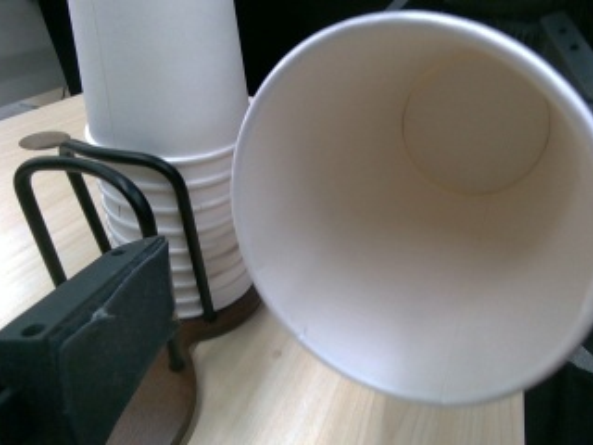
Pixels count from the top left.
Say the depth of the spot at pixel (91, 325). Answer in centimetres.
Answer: 7.0 centimetres
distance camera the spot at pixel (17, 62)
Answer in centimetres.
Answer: 156.5 centimetres
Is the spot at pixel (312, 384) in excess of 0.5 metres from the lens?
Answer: no
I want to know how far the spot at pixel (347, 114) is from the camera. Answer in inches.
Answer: 4.6 inches
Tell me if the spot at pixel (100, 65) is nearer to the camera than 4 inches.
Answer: no
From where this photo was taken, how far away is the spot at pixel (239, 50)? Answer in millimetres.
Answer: 209 millimetres
